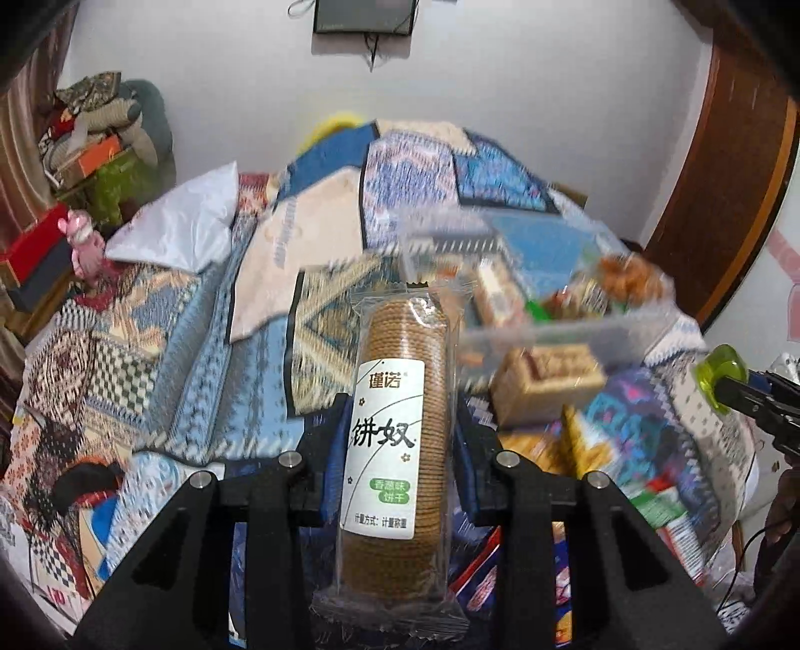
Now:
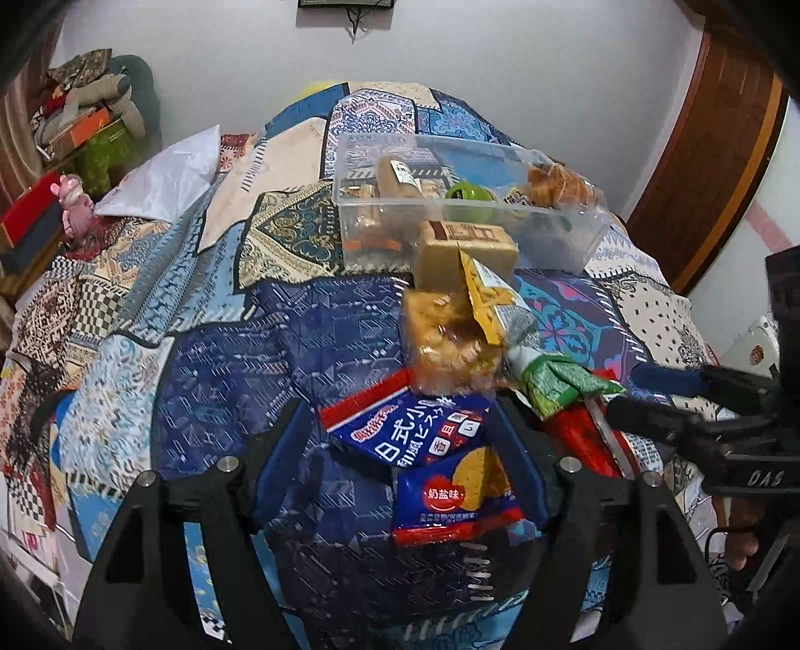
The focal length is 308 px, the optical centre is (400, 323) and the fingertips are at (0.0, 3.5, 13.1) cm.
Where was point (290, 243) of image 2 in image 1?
[346, 348]
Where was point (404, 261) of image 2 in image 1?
[479, 376]
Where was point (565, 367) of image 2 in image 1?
[644, 511]
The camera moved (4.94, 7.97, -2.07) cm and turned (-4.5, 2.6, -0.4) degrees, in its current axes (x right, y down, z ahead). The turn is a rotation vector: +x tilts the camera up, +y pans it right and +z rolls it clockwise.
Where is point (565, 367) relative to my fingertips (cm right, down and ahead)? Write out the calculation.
Same point in image 1: (644, 511)
Lens distortion: too large to triangulate
Estimated depth ≈ 14.7 cm
Right of the camera ≈ 8.8 cm
Down from the camera ≈ 2.4 cm
Offset = (right, down, depth) − fingertips = (8.8, 2.4, 14.7) − (0.0, 3.5, 13.1) = (8.8, -1.1, 1.6) cm
Between the fingers? no
